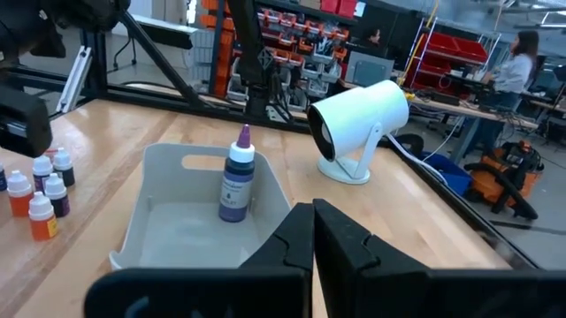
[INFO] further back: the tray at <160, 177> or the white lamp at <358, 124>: white lamp
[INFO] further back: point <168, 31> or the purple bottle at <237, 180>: point <168, 31>
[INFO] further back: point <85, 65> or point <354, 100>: point <85, 65>
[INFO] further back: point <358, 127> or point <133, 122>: point <133, 122>
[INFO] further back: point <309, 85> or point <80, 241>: point <309, 85>
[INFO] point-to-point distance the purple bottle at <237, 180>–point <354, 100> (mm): 254
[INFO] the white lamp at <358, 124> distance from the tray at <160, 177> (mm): 303
